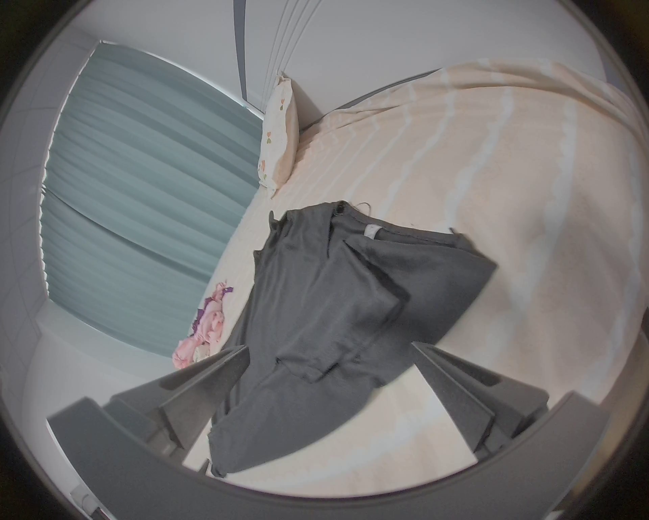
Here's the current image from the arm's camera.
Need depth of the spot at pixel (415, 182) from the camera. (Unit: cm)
It's about 16.4 cm away.
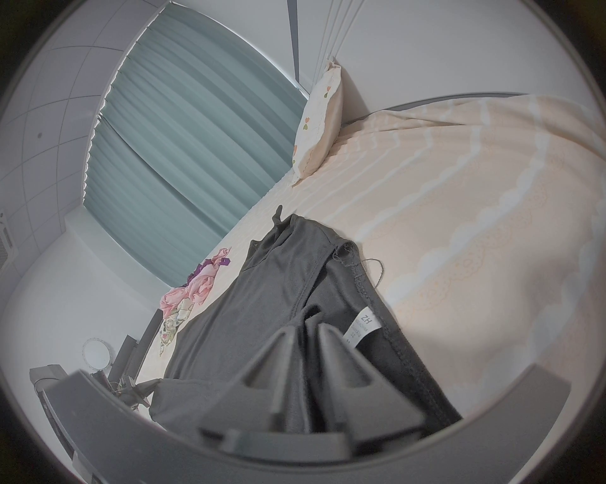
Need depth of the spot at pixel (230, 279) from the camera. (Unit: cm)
It's about 39.3 cm away.
